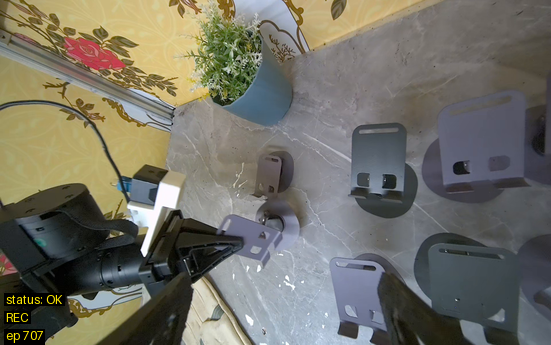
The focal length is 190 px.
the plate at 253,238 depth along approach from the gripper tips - 13 cm.
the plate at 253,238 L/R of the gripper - Left.
